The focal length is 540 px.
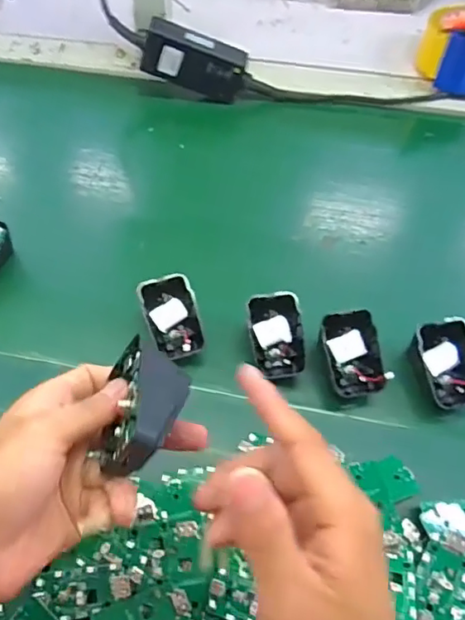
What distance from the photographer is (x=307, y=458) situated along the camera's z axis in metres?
0.24

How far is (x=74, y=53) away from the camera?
69.1 centimetres

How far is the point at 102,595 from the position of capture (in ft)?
1.11

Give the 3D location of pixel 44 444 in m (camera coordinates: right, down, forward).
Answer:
(-0.088, 0.063, 0.241)

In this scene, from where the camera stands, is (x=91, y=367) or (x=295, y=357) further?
(x=295, y=357)

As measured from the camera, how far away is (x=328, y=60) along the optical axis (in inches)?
28.40

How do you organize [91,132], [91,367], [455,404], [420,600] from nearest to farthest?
[91,367] → [420,600] → [455,404] → [91,132]

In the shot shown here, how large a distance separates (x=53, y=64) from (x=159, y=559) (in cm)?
60.8

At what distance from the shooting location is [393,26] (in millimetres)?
764

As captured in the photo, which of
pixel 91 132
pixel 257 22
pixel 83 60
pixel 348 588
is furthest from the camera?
pixel 91 132

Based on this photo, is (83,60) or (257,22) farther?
(257,22)

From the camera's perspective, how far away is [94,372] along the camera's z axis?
30.8cm

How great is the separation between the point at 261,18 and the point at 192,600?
2.348ft

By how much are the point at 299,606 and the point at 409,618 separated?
0.606 feet

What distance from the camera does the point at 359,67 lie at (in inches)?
28.37

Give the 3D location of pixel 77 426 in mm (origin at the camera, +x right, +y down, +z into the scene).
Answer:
(-76, 57, 255)

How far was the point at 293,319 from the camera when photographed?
470mm

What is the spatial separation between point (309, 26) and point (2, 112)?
46.2 cm

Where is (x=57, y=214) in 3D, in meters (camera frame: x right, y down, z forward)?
(-0.292, -0.156, 0.883)

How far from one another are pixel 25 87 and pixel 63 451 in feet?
2.44

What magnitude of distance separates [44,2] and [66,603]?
779 mm

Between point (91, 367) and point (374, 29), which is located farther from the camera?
point (374, 29)

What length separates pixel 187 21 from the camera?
754 mm
